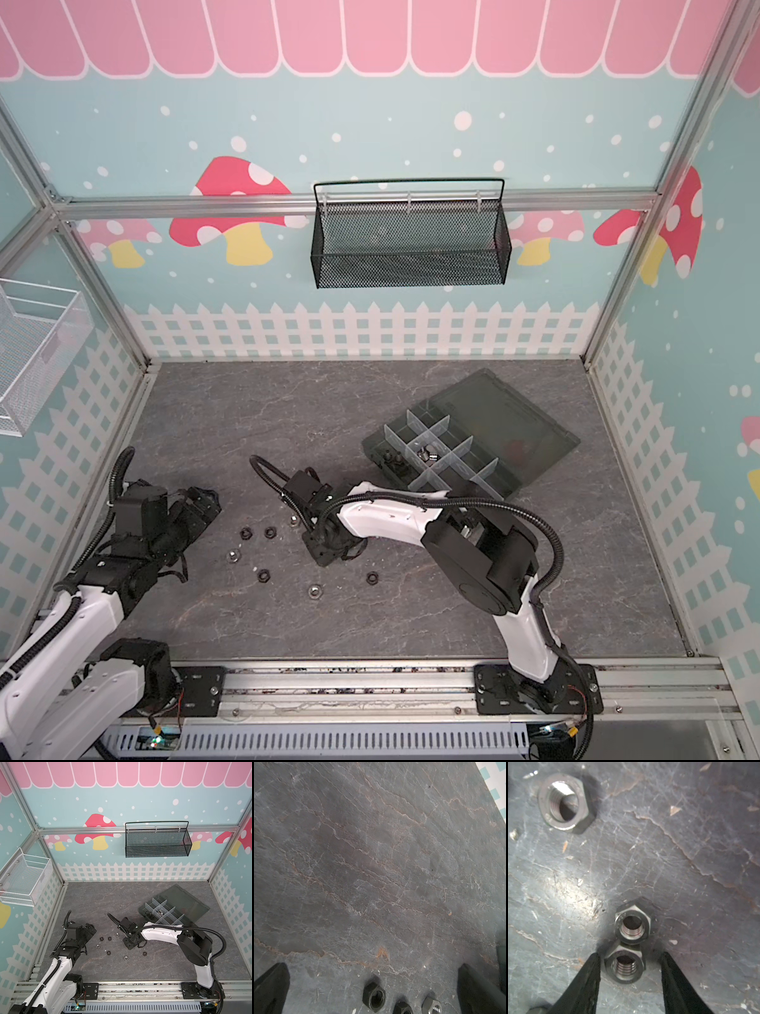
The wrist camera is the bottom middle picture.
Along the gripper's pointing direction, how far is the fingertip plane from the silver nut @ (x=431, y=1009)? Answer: 2.3 in
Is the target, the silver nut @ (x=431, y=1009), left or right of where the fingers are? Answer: right
